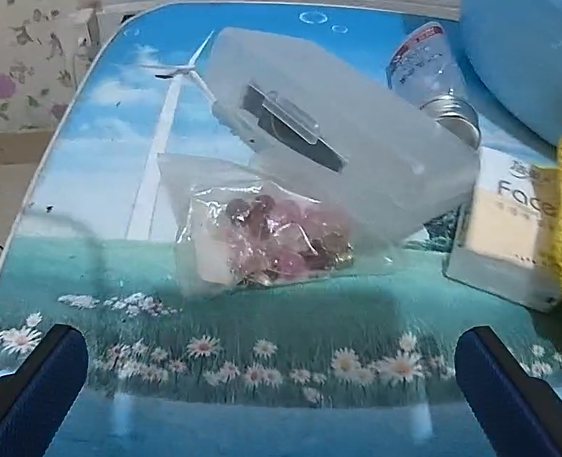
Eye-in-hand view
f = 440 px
Can you tell how far point x=527, y=80 is from the camera, in centimeters?

19.0

Give a pixel on a bottle, and its distance along the optical axis in centimeters. If it isn't there, say 'skip'.

x=432, y=81, 19.2 cm

Compute the depth of point x=404, y=97 in camera coordinates. (Unit: centimeters)

19.9

Report the depth value at the frosted plastic case at x=332, y=132. (Unit: centimeters)
If it isn't there, say 'skip'.

14.7

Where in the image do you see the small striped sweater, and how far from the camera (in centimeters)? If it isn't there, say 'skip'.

skip

